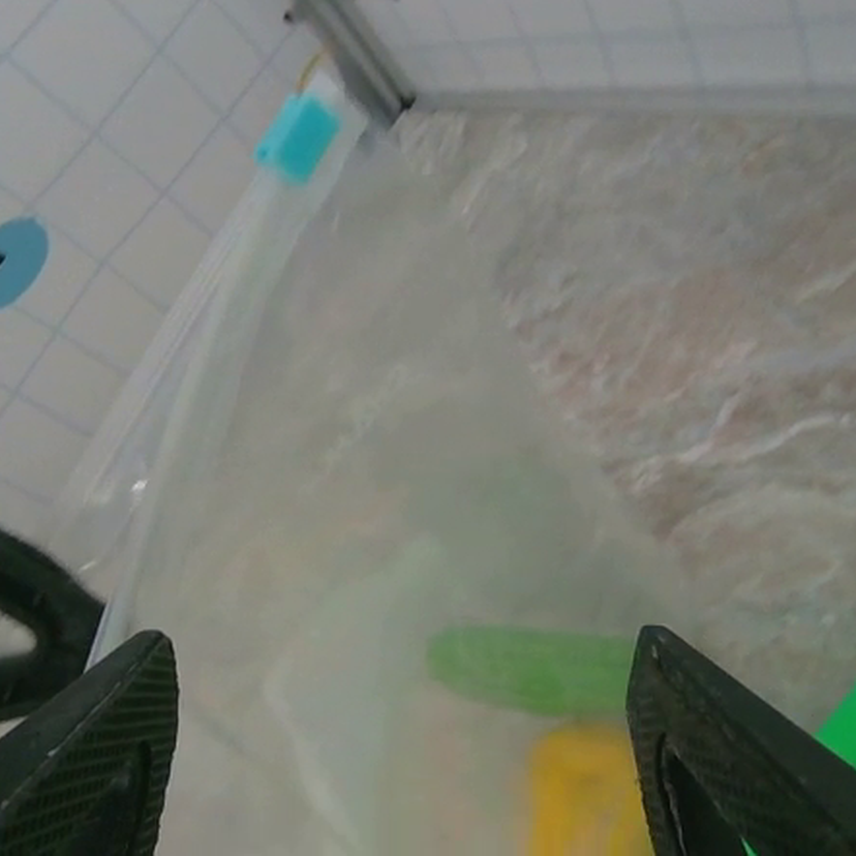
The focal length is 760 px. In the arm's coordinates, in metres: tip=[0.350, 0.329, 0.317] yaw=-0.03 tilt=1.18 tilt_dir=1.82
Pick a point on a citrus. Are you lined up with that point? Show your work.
Citrus: at (591, 789)
Going straight down, the gripper lands: below the image
Offset right in the image ≈ -0.089 m
Offset up in the image ≈ 0.033 m
Image right, in the arm's axes = (cos(yaw), sin(yaw)) = (cos(-0.03), sin(-0.03)) = (1.000, -0.030)
Image up, in the arm's axes = (-sin(yaw), cos(yaw)) = (0.030, 1.000)
Move = offset right × image right + offset up × image up = -0.089 × (1.000, -0.030) + 0.033 × (0.030, 1.000) = (-0.088, 0.036) m
New position = tip + move = (0.350, 0.329) + (-0.088, 0.036) = (0.262, 0.365) m
Length of the move = √((-0.088)² + 0.036²) = 0.095 m
Lined up (within 0.02 m)? 0.095 ≥ 0.02, so no
